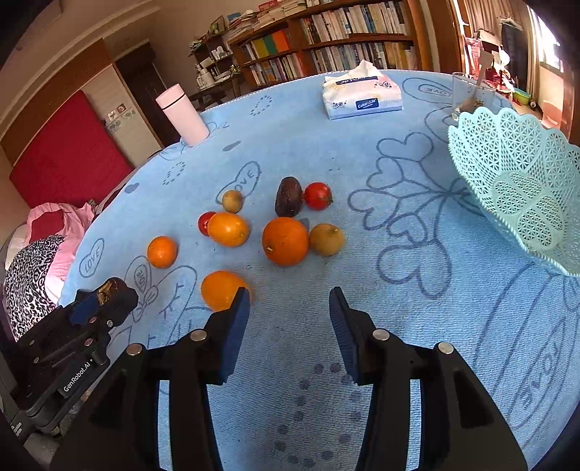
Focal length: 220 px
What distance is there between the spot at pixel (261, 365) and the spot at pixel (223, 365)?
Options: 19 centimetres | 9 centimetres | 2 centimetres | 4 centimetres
9 centimetres

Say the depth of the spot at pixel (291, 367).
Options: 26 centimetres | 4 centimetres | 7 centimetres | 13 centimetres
13 centimetres

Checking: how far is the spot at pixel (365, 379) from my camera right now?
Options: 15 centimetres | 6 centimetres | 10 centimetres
6 centimetres

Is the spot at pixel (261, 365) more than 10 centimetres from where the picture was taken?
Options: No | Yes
Yes

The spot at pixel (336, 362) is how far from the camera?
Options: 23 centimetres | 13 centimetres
13 centimetres

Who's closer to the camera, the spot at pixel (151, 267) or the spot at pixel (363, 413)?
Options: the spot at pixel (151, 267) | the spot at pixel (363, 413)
the spot at pixel (363, 413)

